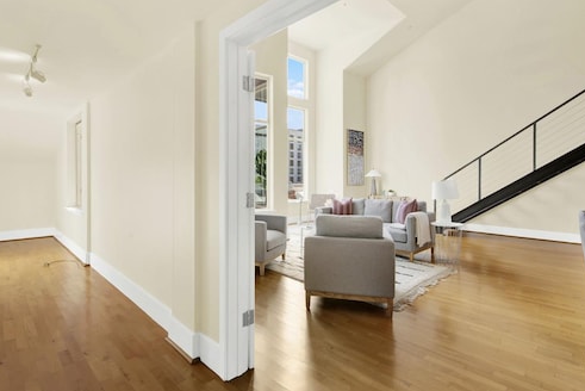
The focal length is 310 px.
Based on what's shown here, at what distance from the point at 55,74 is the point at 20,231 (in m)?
4.36

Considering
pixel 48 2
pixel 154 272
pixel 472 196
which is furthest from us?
pixel 472 196

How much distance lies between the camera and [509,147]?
6434 millimetres

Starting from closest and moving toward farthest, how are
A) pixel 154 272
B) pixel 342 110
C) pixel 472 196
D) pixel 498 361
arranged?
1. pixel 498 361
2. pixel 154 272
3. pixel 472 196
4. pixel 342 110

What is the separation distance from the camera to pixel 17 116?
4.74 meters

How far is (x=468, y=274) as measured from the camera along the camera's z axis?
4.02 metres

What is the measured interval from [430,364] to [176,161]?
2224 millimetres

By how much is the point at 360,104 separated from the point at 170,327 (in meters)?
7.67

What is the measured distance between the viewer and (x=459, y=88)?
6940mm

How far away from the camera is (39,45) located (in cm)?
240

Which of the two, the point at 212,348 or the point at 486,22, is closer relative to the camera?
the point at 212,348

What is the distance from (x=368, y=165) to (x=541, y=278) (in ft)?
17.5

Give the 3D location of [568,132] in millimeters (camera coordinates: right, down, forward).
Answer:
(4893, -1131, 5795)

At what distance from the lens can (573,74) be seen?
5.67 m

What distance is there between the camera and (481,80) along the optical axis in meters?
6.62

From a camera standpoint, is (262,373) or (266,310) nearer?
(262,373)

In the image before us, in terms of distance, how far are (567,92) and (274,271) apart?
19.9ft

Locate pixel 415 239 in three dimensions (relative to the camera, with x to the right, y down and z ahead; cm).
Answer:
(166, 58, 443)

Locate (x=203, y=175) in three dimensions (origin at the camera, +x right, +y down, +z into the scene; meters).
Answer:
(-0.62, -0.14, 2.12)

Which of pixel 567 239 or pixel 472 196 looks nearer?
pixel 567 239

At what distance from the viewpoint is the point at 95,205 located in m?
3.99

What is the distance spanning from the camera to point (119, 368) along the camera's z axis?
2026 mm

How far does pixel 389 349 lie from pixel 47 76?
4.16 meters
